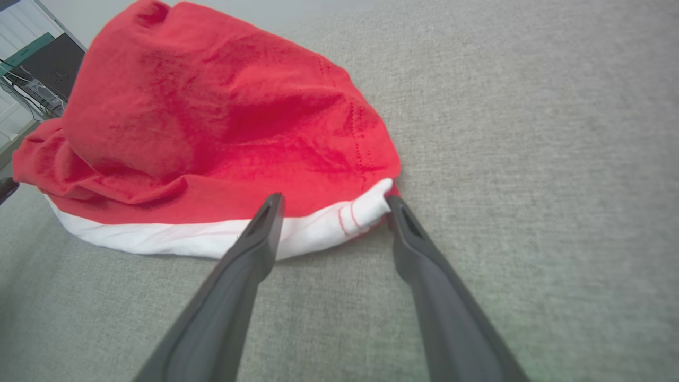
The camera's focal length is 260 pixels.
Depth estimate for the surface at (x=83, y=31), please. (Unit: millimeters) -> Looks like 766 mm.
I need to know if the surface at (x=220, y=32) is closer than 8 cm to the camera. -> Nope
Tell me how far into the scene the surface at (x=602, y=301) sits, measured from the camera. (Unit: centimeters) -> 7.2 cm or so.
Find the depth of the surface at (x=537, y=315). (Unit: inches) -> That's 3.0 in.
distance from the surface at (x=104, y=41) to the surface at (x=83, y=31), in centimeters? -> Just about 101.7 cm.
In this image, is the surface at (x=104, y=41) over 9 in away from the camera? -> Nope
